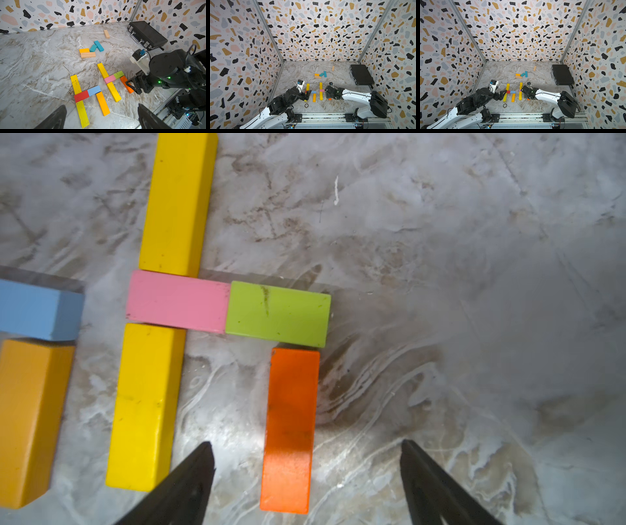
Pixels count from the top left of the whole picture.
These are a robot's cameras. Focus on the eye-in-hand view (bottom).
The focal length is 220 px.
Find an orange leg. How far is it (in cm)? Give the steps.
Location: (291, 428)
Endpoints: (266, 429), (313, 433)
Apparent span = √((313 − 266)² + (433 − 429)²) = 47 px
Real span ≈ 2.8 cm
Depth = focal length × real span ÷ apparent span = 220 × 2.8 ÷ 47 = 13.1 cm
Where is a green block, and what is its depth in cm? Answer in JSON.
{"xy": [277, 315], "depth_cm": 12.9}
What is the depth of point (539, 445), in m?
0.14
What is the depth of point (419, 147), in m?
0.15
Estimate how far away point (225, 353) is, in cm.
14.4
